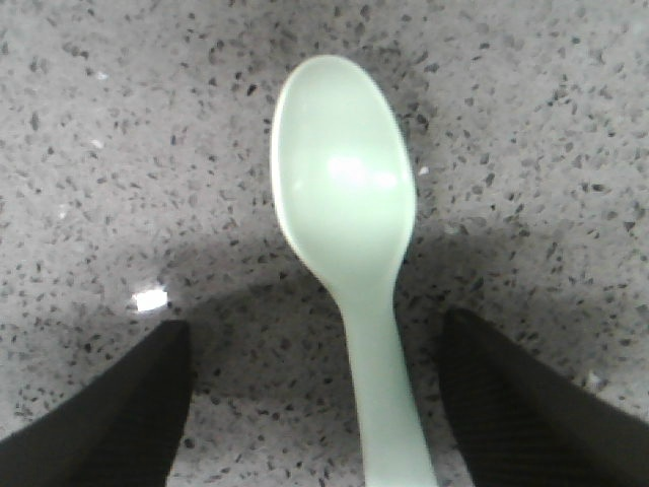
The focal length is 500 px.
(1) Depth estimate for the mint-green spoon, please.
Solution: ~0.115 m.
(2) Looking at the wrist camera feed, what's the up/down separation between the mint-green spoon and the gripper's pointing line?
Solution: Up 0.038 m.
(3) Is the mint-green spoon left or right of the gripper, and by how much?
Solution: Right 0.007 m.
